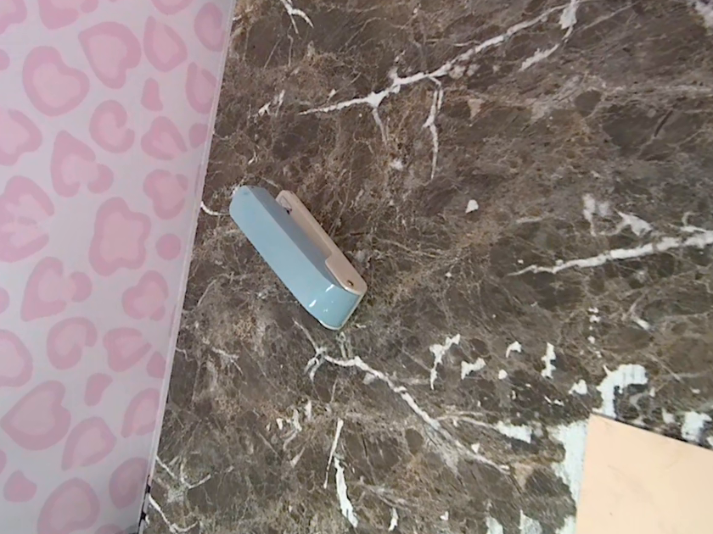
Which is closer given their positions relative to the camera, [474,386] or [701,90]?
[701,90]

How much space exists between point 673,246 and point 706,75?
97 mm

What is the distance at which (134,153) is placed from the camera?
0.69 metres

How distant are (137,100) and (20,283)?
245mm

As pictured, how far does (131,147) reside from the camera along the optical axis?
685 mm

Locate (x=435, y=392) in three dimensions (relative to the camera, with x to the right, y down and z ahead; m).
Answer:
(0.057, 0.086, 0.438)

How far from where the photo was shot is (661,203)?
0.35 m

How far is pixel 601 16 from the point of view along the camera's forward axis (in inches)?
15.16

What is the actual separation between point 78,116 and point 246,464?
0.41 m

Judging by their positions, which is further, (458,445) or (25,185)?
(25,185)

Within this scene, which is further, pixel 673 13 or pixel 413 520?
pixel 413 520

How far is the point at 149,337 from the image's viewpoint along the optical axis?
0.74 metres

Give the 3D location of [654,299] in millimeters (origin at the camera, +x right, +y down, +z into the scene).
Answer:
(173, 16, 350)

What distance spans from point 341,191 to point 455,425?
213 mm

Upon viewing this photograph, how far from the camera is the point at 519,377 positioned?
0.40 metres

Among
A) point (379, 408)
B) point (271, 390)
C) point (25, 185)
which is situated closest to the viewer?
point (379, 408)

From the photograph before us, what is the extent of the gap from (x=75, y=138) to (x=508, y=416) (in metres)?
0.54

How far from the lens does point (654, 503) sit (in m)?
0.34

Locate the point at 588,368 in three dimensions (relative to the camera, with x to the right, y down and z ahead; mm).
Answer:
(141, 57, 370)

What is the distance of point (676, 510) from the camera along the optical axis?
1.087 ft

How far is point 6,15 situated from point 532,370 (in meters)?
0.61

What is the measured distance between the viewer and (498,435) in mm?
403

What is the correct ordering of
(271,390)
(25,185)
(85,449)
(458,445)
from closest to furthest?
(458,445) → (271,390) → (25,185) → (85,449)
